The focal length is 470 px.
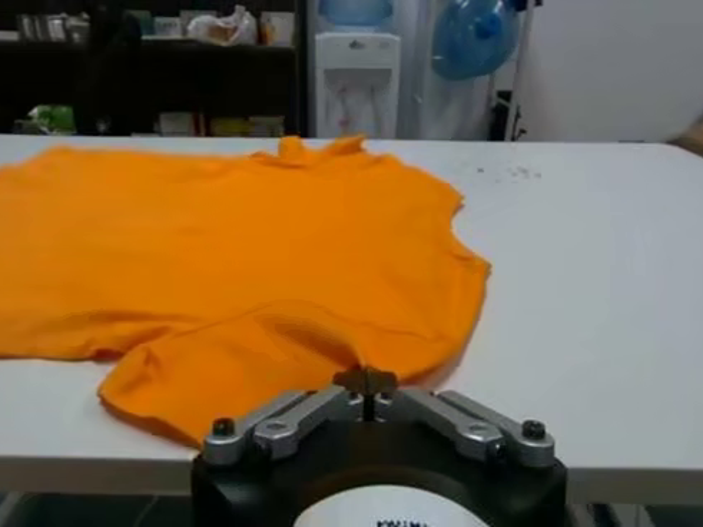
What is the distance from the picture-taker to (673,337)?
311mm

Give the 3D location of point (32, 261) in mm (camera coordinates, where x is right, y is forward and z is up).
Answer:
(-257, 368, 2)

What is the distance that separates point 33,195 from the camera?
492mm

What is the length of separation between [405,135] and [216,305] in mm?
1772

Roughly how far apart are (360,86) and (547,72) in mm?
907

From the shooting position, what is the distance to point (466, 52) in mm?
1572

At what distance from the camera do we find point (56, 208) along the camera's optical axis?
464 mm

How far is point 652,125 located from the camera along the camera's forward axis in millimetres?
2156

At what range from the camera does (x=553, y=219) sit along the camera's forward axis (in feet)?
1.565

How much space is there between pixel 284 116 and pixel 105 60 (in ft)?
2.778

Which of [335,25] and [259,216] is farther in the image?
[335,25]

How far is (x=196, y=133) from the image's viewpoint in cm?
197.6

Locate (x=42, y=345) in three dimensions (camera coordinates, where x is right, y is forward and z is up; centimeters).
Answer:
(-19.0, 28.1, -5.0)

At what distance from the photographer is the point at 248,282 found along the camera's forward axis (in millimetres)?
354

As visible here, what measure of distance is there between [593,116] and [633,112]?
0.585ft

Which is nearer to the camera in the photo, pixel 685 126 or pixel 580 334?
pixel 580 334

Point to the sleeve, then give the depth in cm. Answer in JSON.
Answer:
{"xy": [264, 361], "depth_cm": 26.5}

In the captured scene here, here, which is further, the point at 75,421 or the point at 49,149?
the point at 49,149
